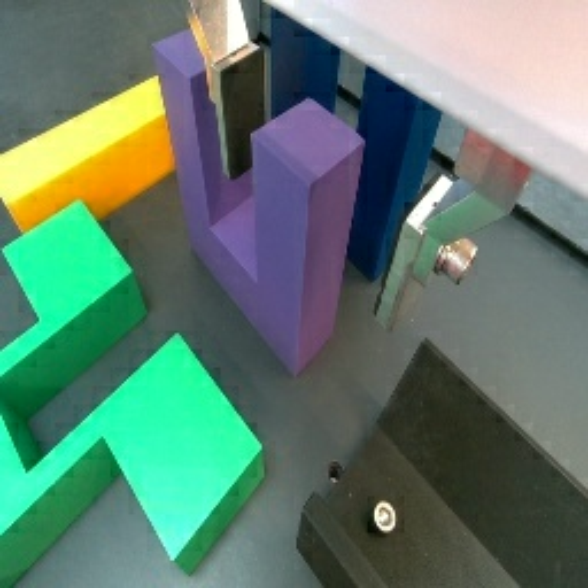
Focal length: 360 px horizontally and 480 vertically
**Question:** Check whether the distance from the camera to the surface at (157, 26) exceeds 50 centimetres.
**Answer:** No.

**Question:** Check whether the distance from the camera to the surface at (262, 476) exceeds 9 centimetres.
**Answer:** Yes.

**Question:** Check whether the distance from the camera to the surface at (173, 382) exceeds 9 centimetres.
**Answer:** Yes.

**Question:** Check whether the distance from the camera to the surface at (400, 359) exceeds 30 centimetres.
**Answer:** No.

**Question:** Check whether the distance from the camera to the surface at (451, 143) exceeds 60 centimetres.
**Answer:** No.

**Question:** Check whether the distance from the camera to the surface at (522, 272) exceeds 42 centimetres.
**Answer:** No.

